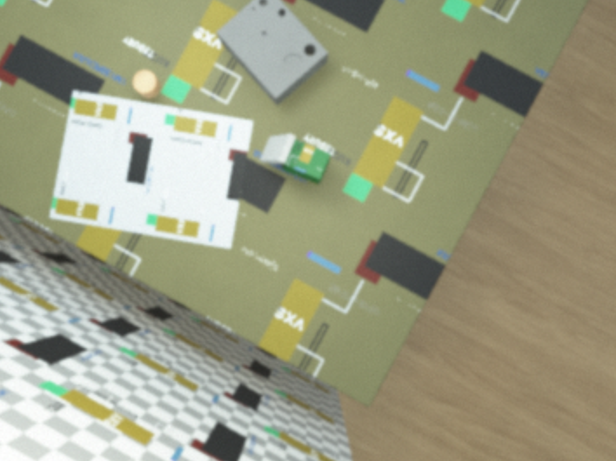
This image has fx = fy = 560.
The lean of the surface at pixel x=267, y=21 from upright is 90°.
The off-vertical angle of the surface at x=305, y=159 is 89°.
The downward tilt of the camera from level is 87°.
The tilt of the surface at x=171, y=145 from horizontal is 0°.
